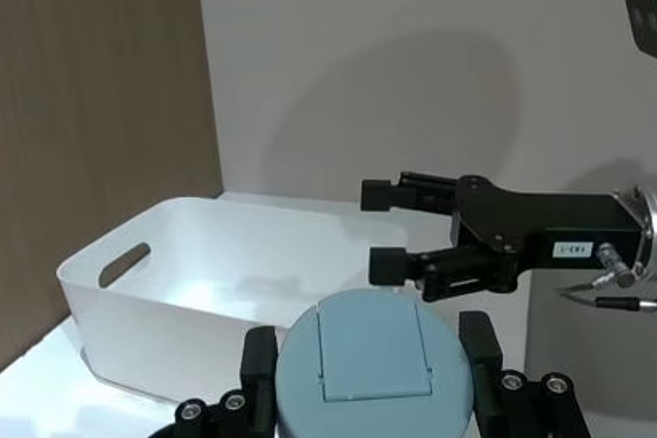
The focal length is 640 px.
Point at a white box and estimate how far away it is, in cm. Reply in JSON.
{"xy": [232, 267], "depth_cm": 73.0}
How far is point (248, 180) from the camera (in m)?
0.997
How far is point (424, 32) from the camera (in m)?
0.825
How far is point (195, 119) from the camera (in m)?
0.936
